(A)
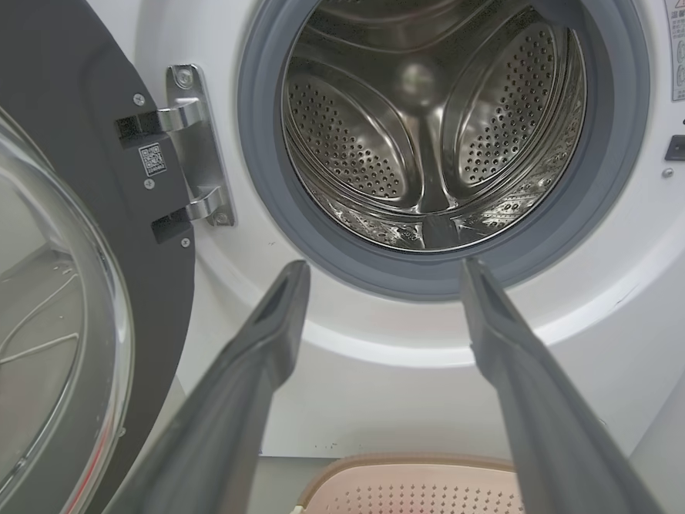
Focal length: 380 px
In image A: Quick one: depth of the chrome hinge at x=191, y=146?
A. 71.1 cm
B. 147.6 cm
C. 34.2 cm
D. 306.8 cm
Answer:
C.
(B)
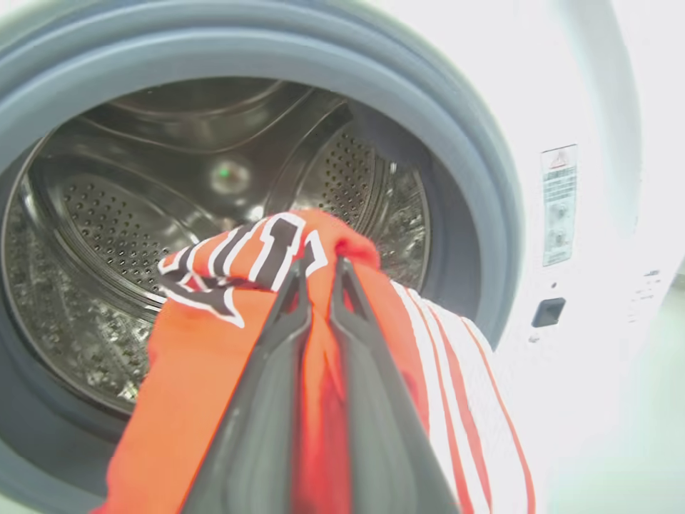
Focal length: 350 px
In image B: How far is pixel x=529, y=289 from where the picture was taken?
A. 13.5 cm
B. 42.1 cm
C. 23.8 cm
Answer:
C.
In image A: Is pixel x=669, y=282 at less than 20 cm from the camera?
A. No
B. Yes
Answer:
A.
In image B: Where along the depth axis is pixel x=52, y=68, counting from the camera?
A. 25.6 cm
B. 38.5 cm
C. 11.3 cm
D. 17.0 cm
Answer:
C.
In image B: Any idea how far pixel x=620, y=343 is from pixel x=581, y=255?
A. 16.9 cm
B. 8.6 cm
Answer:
B.
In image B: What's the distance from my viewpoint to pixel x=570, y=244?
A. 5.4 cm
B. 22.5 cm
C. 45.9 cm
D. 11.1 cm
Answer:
B.
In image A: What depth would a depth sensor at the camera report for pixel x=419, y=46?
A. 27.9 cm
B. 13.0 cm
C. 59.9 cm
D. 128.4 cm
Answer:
C.
